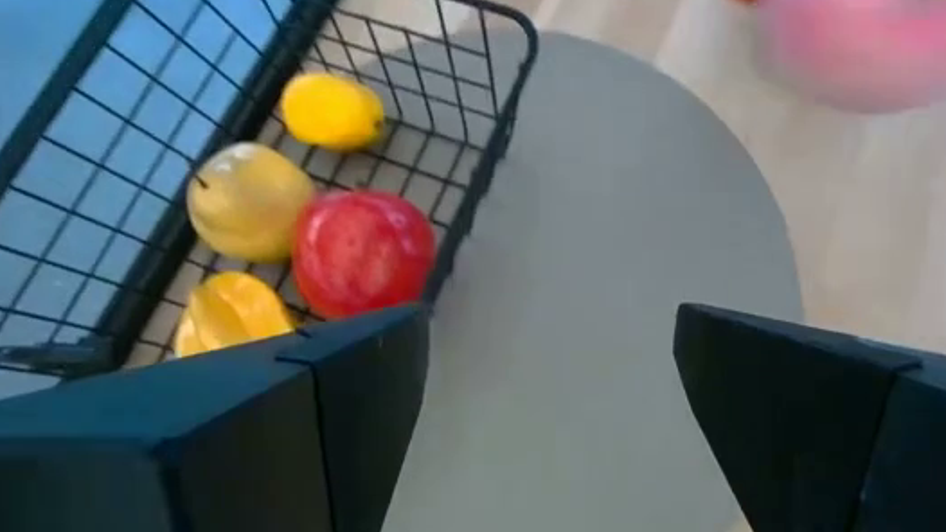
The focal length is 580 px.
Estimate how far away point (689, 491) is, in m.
0.320
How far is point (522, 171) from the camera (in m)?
0.392
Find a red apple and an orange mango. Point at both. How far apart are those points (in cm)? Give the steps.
Red apple: pixel (364, 250), depth: about 31.4 cm
Orange mango: pixel (232, 317), depth: about 33.8 cm
Offset across the image: about 9.1 cm
Depth offset = 33.8 - 31.4 = 2.4 cm
Total distance = sqrt(offset across the image^2 + depth offset^2) = sqrt(9.1^2 + 2.4^2) = 9.4 cm
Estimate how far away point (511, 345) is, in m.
0.356
